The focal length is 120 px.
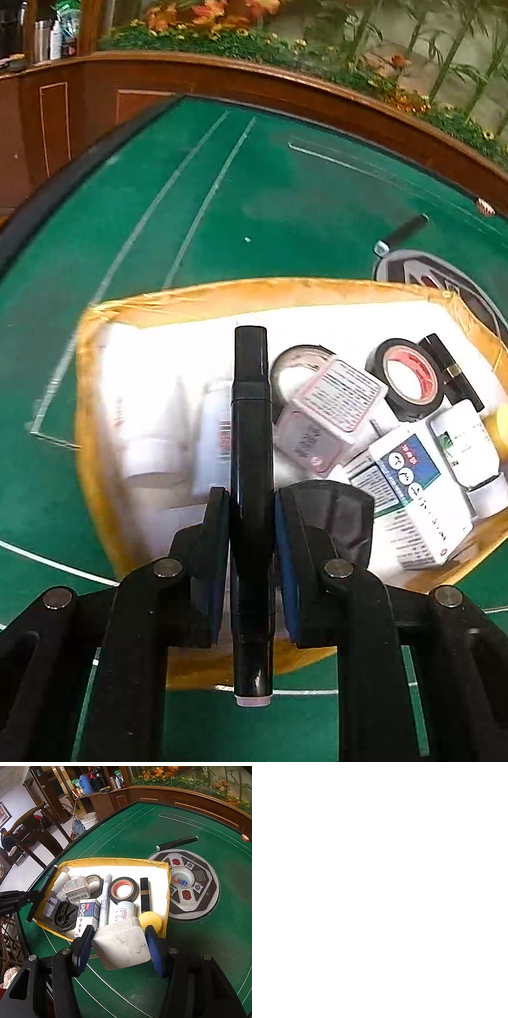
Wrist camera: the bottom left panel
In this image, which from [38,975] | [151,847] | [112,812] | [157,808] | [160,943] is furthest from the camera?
[112,812]

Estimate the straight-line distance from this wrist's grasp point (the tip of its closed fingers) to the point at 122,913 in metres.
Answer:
0.065

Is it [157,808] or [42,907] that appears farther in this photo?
[157,808]

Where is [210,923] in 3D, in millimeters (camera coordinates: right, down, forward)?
(159, 57, 176)

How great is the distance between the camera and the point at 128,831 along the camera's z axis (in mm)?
379

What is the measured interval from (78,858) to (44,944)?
0.282 metres

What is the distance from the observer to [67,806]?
8.611 ft

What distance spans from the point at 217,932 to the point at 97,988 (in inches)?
9.62

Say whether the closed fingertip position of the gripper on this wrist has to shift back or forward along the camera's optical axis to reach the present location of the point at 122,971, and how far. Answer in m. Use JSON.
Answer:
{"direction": "forward", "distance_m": 0.044}

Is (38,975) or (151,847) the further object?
(151,847)

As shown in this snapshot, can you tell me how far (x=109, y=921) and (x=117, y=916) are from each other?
32 millimetres

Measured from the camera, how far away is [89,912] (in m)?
0.209

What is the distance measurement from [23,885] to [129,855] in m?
2.473

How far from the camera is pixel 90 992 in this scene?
0.156m

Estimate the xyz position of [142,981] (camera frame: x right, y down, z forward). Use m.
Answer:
(0.029, 0.148, 0.156)

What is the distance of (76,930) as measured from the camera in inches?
7.69

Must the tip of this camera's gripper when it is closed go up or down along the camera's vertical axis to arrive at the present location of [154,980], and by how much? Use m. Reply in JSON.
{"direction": "down", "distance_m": 0.103}

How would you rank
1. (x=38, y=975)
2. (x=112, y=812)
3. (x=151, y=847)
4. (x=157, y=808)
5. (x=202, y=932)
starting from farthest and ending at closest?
(x=112, y=812), (x=157, y=808), (x=151, y=847), (x=202, y=932), (x=38, y=975)

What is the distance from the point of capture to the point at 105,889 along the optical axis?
258 millimetres

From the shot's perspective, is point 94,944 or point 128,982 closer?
point 94,944

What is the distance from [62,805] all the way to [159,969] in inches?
165.47

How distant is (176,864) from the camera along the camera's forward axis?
262mm

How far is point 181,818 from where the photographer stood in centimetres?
37.3

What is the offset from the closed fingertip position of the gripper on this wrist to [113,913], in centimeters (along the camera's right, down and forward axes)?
(-1.9, 0.0, 9.8)

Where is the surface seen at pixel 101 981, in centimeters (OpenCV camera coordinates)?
(-4.2, 15.9, 16.7)

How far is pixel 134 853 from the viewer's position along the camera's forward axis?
0.314 m

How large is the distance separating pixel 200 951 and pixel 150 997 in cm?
11.5
